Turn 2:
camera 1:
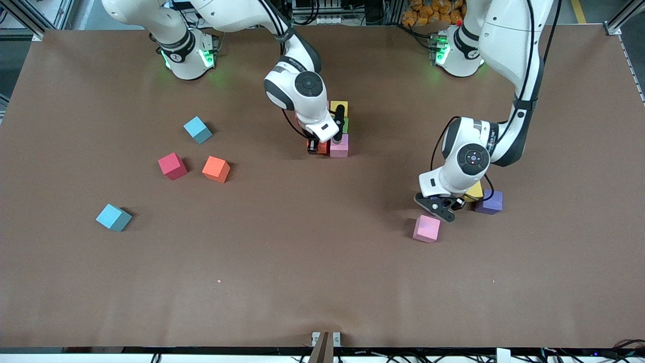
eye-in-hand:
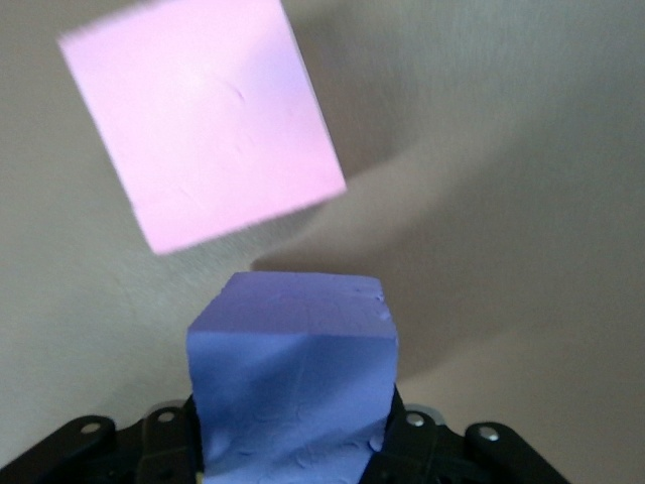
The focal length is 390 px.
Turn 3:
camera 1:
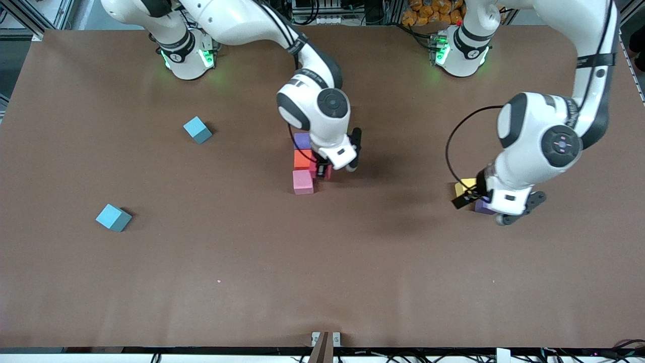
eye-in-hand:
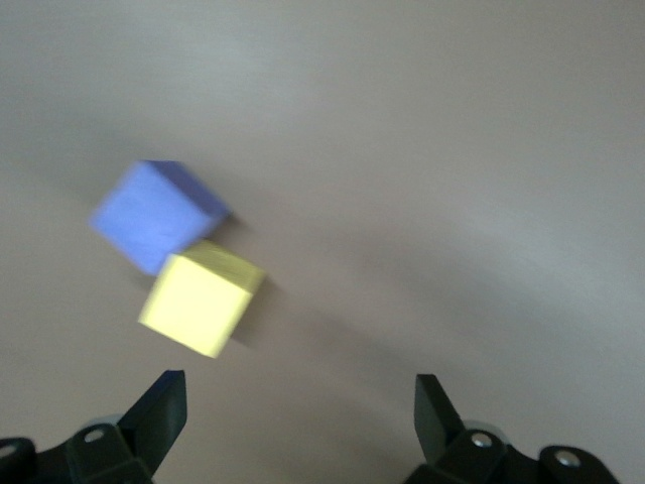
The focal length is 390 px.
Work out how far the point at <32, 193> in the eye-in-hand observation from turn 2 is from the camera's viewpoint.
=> Measured from the camera, the point at <32, 193> in the eye-in-hand observation from turn 2 is 17 cm away.
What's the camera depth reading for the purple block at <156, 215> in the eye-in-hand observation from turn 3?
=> From the lens, the purple block at <156, 215> in the eye-in-hand observation from turn 3 is about 28 cm away.
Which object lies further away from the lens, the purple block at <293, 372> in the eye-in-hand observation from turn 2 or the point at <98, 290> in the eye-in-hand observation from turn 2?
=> As for the purple block at <293, 372> in the eye-in-hand observation from turn 2 and the point at <98, 290> in the eye-in-hand observation from turn 2, the farther away is the point at <98, 290> in the eye-in-hand observation from turn 2.
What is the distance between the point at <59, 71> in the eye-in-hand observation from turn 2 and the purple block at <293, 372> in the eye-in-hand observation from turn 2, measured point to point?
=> A straight line from the point at <59, 71> in the eye-in-hand observation from turn 2 to the purple block at <293, 372> in the eye-in-hand observation from turn 2 would be 16 cm long.
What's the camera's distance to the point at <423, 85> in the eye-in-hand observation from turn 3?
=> The point at <423, 85> in the eye-in-hand observation from turn 3 lies at roughly 31 cm from the camera.
